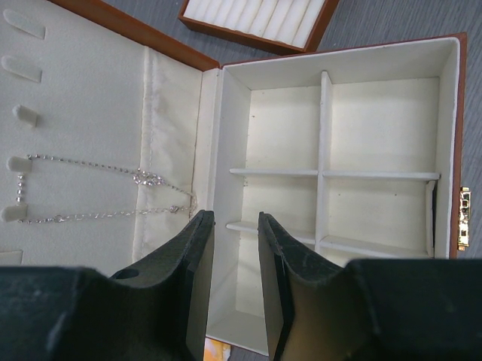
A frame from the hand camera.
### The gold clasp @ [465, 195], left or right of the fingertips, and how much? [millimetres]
139 millimetres to the right

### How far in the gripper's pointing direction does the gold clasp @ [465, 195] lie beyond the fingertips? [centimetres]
2.4 centimetres

